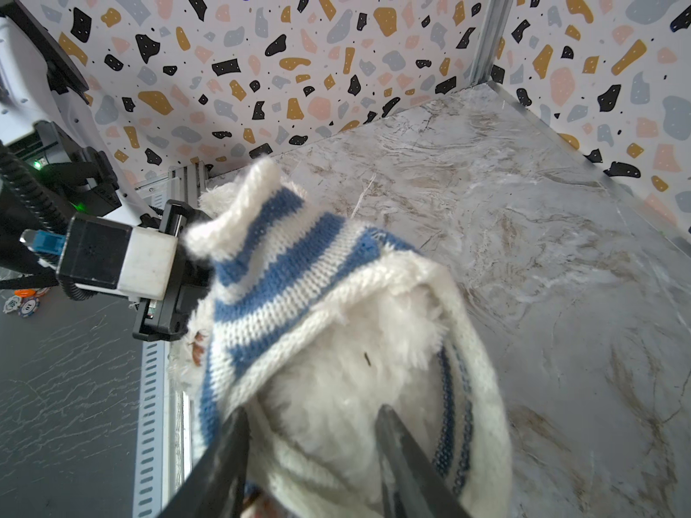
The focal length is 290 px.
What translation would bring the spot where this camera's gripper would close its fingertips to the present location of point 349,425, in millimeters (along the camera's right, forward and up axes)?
(13, 2, -1)

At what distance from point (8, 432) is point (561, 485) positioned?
2.467 feet

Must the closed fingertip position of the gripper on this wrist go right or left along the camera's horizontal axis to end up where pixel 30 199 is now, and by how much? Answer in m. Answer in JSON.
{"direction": "left", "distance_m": 0.180}

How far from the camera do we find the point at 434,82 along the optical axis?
0.755 m

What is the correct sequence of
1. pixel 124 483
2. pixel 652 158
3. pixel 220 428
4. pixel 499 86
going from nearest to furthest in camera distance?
pixel 220 428, pixel 124 483, pixel 652 158, pixel 499 86

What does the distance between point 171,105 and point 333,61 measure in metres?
0.357

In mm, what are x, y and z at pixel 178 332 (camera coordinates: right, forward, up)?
(-129, 211, -53)

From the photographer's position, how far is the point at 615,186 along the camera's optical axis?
567 mm

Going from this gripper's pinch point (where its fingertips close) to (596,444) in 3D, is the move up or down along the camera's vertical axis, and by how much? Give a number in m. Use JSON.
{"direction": "down", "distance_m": 0.148}

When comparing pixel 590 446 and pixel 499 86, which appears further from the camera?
pixel 499 86

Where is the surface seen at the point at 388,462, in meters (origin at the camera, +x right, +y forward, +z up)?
(0.011, 0.082, -0.052)

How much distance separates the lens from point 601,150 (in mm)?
587

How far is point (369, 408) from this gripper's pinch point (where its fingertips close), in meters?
0.020

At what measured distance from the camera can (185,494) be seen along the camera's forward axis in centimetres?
5.9

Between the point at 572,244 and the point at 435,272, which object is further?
the point at 572,244

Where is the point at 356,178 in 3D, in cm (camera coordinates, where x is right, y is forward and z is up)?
(1.9, 61.1, 15.8)

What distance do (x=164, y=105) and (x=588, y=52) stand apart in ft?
2.619

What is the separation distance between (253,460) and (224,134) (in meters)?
0.709

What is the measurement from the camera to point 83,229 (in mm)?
138

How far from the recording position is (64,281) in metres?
0.131

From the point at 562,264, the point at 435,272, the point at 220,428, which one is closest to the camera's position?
the point at 220,428

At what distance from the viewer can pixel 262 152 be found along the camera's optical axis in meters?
0.725

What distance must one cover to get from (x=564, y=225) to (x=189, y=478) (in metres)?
0.607

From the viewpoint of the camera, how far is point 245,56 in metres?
0.562

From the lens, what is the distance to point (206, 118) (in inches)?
24.31

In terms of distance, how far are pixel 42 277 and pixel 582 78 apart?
81.5 cm

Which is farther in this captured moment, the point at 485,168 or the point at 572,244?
the point at 485,168
